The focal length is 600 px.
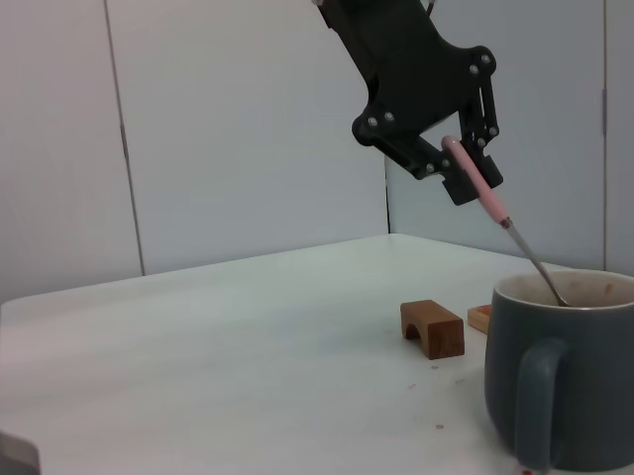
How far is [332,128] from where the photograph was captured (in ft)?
3.024

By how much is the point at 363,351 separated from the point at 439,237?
45.5 centimetres

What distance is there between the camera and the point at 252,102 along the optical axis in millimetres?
857

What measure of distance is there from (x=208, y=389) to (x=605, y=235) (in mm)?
474

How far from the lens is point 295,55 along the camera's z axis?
2.869 ft

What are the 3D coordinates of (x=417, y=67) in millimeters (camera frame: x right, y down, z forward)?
(52, -96, 336)

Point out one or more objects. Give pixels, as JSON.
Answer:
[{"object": "pink spoon", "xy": [501, 221]}]

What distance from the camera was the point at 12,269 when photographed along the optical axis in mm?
761

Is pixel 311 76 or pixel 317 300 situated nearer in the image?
pixel 317 300

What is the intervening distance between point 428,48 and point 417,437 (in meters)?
0.222

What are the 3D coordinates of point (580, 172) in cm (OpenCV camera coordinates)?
(29.0, -7.5, 68.4)

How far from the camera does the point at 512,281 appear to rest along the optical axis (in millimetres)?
359

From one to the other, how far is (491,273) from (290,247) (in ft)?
1.085

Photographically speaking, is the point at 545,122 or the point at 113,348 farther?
the point at 545,122

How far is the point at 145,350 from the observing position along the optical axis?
53.1 centimetres

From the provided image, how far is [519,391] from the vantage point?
0.282 meters

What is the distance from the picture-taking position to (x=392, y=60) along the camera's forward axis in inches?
13.16
